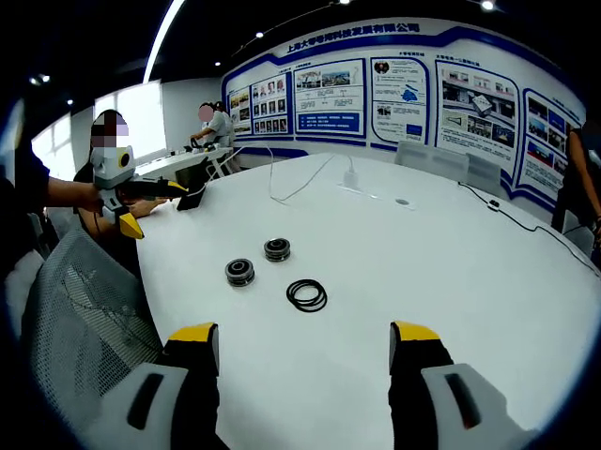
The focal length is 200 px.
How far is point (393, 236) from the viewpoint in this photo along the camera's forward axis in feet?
1.170

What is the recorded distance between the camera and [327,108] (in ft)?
7.256

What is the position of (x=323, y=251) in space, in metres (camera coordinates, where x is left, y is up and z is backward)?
(-0.031, -0.032, -0.323)

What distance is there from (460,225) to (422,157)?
667mm

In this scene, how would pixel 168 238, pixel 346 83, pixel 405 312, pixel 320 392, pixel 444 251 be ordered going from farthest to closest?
pixel 346 83
pixel 168 238
pixel 444 251
pixel 405 312
pixel 320 392

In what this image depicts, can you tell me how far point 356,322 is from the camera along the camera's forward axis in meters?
0.204

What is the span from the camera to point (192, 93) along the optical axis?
9.986 ft

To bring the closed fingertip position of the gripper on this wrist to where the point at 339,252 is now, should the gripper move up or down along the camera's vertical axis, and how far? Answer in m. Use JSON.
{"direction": "up", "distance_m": 0.028}

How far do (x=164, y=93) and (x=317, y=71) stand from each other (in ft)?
10.749

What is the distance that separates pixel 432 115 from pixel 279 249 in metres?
2.141

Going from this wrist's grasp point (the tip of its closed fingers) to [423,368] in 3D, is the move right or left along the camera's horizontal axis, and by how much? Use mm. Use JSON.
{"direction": "right", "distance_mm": 48}

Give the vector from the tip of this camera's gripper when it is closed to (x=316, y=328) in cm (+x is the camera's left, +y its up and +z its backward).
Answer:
(-1.0, -4.4, -7.4)

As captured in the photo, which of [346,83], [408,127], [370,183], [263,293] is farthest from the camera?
[346,83]

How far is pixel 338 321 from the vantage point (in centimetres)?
20.7

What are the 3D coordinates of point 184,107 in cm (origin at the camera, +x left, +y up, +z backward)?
(258.9, 270.5, -307.6)

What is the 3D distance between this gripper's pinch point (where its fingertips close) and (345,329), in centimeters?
9.3

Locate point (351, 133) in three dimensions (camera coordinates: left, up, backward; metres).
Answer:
(-0.585, 1.223, -2.195)

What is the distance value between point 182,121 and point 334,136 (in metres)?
3.335

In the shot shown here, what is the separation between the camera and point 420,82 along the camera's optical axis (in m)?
1.333

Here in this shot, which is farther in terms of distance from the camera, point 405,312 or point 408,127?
point 408,127

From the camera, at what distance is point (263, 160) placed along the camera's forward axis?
3.427m

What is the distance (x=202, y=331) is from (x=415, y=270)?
29.1 centimetres

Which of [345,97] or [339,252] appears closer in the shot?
[339,252]

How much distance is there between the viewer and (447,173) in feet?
2.663

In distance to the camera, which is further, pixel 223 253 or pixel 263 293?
pixel 223 253

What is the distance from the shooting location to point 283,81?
237.9 centimetres

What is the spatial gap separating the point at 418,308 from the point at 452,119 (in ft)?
6.938
